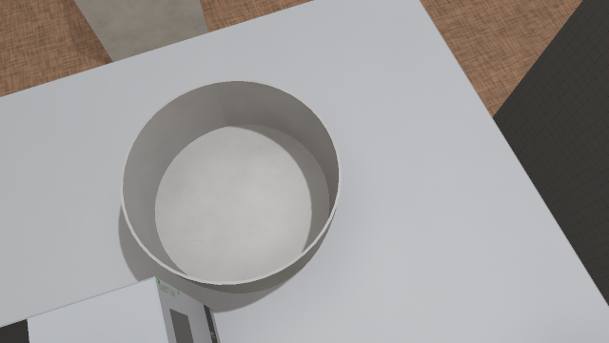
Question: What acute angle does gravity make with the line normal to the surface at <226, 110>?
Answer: 86°

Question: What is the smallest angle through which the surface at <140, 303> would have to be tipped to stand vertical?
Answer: 90°

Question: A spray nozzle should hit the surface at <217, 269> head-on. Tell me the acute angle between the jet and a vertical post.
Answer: 0°

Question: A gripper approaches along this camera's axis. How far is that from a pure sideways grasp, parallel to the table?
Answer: 68°

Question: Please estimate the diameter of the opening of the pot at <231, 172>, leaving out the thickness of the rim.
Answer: 12.5 cm

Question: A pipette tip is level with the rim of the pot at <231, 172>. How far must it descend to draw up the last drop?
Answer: 5.3 cm

